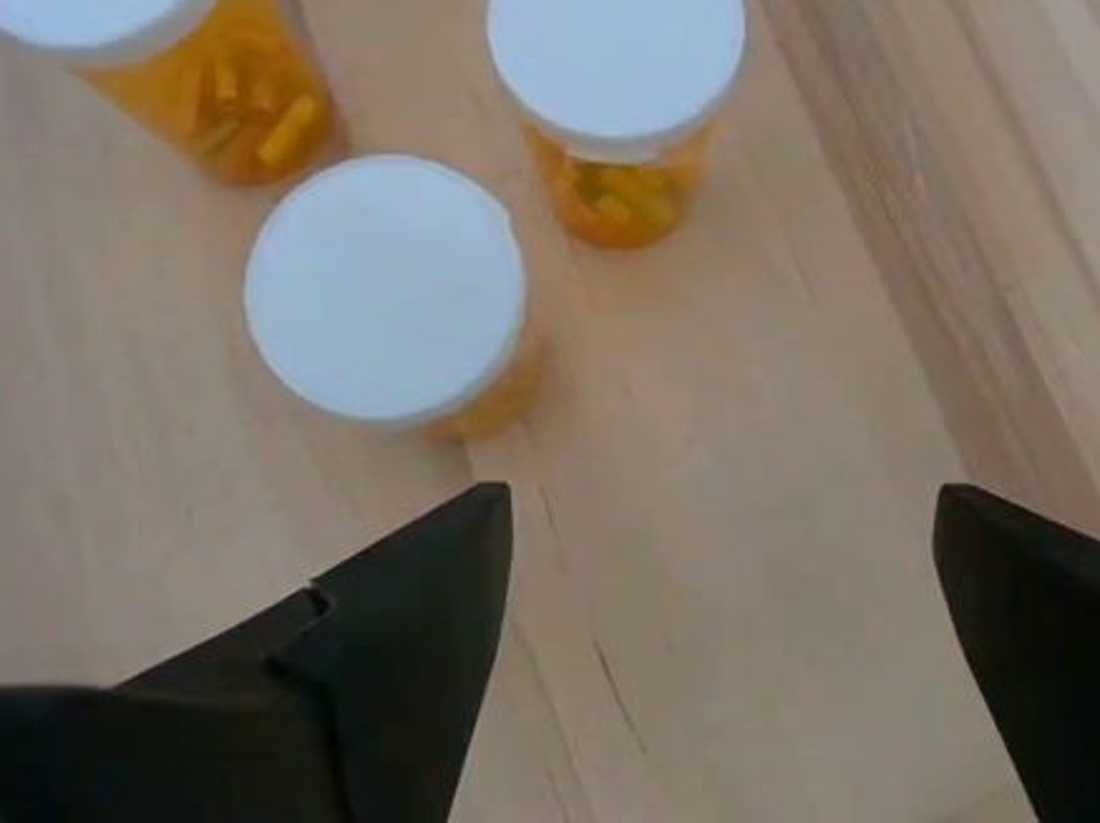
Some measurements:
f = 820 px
The distance from the camera to the white cap at (x=386, y=295) is 13.2 centimeters.
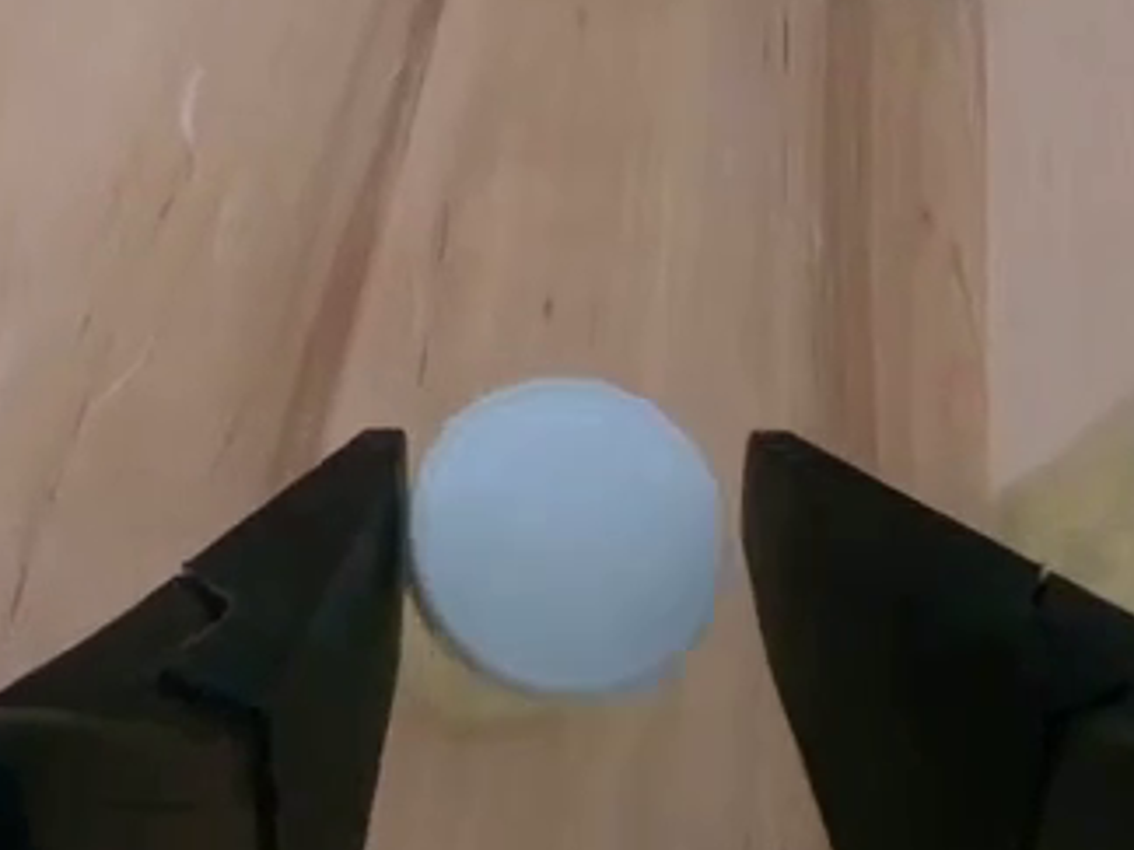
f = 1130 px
The distance from the camera to the white cap at (x=565, y=494) is 9.2 centimeters.
